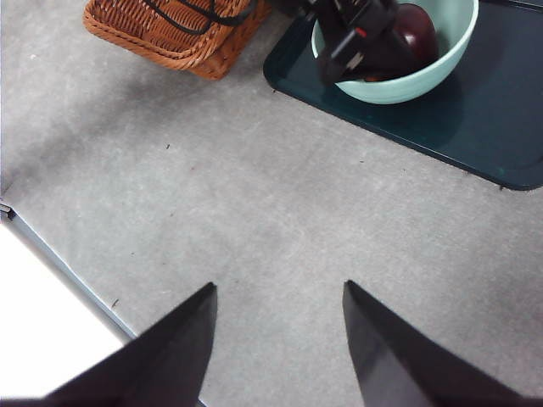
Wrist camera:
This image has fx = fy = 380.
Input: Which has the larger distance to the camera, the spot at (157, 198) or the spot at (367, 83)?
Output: the spot at (157, 198)
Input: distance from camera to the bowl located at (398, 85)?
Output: 263mm
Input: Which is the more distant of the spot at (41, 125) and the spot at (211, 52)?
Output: the spot at (41, 125)
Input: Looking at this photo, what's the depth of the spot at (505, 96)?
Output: 297mm
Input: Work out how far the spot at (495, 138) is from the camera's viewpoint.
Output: 288mm
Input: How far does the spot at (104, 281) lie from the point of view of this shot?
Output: 354mm
